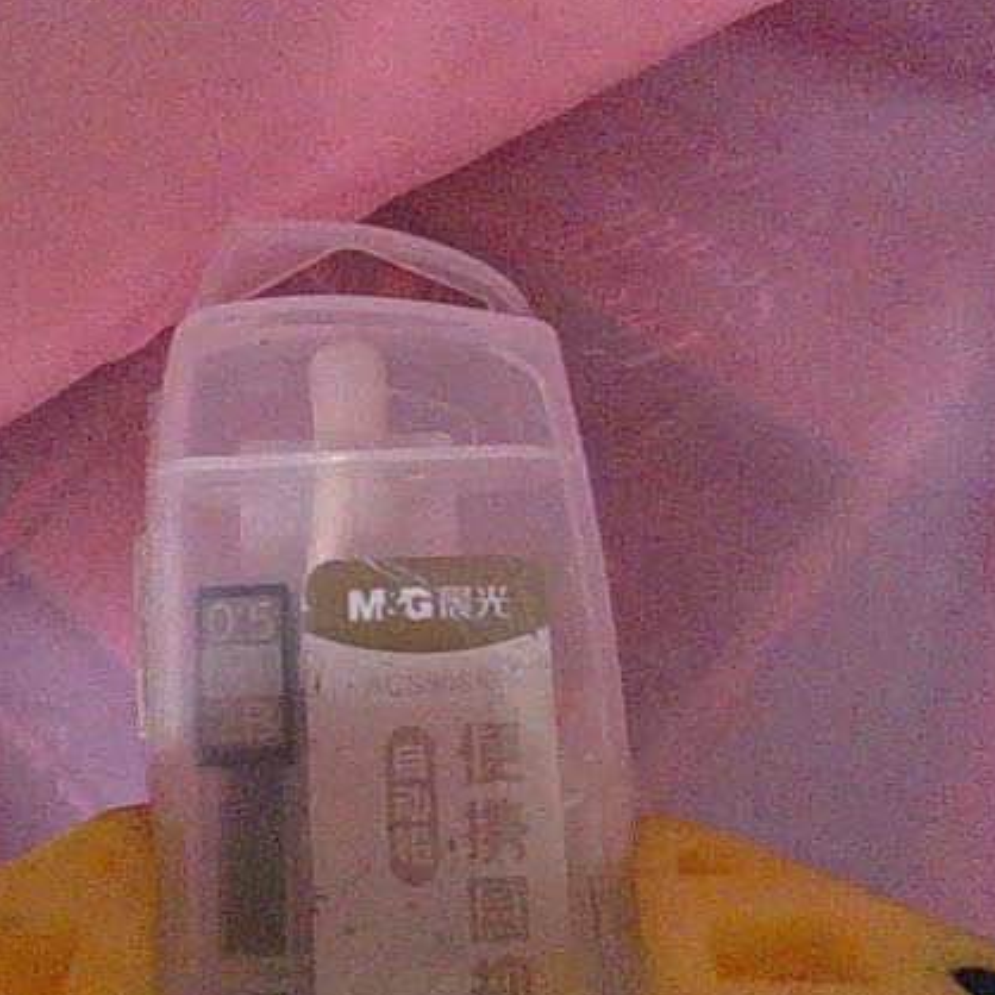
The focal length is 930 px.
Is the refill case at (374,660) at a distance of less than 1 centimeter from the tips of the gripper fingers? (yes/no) no
